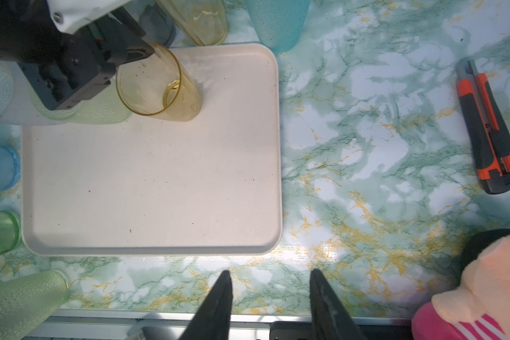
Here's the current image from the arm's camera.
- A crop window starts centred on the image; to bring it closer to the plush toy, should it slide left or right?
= right
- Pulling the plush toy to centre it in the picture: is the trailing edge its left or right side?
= right
